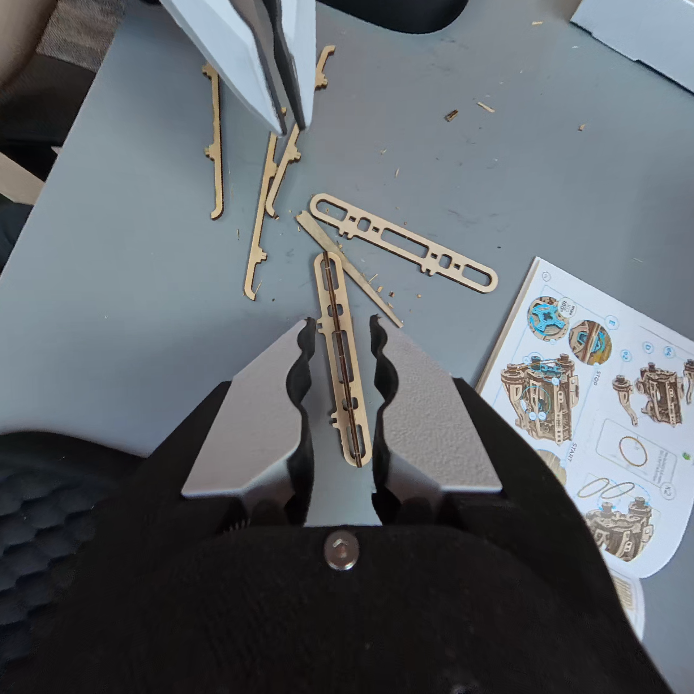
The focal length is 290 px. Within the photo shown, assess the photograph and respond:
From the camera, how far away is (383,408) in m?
0.083

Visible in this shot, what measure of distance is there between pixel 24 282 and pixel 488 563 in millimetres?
256

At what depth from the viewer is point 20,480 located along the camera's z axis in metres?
0.143

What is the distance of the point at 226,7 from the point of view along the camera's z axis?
9.4cm

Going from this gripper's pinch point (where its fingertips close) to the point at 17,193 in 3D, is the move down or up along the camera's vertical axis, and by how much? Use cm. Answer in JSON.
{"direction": "up", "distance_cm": 41.6}

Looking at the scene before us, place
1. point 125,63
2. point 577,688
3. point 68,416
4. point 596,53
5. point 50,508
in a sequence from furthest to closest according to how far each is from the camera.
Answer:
point 596,53 → point 125,63 → point 68,416 → point 50,508 → point 577,688

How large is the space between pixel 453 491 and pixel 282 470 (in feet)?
0.126

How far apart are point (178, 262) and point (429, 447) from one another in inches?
7.10

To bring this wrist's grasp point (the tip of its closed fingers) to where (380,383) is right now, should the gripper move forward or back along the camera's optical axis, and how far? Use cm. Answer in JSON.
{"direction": "back", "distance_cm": 4.1}

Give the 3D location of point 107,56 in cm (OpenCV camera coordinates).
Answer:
(-15.4, -18.7, 18.8)

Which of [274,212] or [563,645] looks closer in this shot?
[563,645]

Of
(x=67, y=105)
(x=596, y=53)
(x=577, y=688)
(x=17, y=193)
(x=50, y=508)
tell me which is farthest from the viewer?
(x=17, y=193)

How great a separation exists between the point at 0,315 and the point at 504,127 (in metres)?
0.339

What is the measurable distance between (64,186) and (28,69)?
23.6 cm

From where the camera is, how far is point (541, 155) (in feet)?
0.664

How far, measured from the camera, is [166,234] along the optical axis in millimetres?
179

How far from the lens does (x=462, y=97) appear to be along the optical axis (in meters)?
0.203

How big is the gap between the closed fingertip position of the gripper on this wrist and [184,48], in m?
0.215

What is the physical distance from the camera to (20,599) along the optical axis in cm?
14.0

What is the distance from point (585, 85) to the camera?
8.27 inches

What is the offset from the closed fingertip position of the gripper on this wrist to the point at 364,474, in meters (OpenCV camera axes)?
(0.012, 0.090, 0.021)

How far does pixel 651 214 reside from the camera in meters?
0.204

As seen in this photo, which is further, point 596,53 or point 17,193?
point 17,193

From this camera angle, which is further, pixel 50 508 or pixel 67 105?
pixel 67 105

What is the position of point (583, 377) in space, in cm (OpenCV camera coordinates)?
(15.0, 1.9, 18.4)

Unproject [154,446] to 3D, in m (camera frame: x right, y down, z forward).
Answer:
(-0.111, 0.057, 0.167)

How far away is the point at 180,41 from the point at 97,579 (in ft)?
0.944
